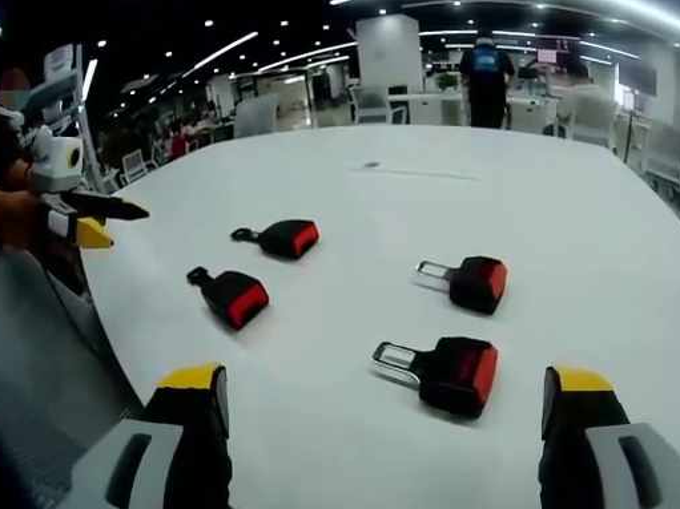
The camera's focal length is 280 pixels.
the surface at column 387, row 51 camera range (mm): 4201
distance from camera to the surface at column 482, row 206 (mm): 394
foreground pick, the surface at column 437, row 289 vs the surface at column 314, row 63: surface at column 437, row 289
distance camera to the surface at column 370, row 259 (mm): 327
